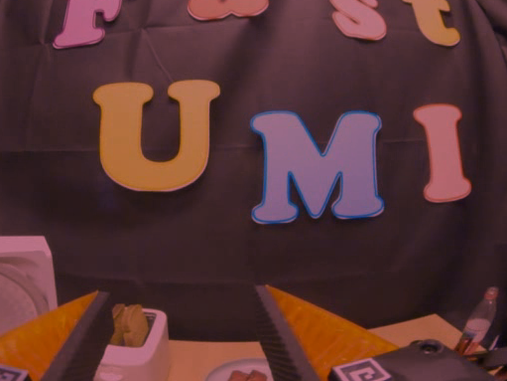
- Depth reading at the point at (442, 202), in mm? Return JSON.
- {"estimate_mm": 858}
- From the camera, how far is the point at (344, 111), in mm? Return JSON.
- {"estimate_mm": 849}
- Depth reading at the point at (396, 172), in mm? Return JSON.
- {"estimate_mm": 853}
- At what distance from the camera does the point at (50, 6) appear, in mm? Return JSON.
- {"estimate_mm": 764}
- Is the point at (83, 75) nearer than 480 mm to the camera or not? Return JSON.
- {"estimate": false}
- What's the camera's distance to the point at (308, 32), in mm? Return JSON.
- {"estimate_mm": 828}
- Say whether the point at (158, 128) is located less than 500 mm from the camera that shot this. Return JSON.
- {"estimate": false}
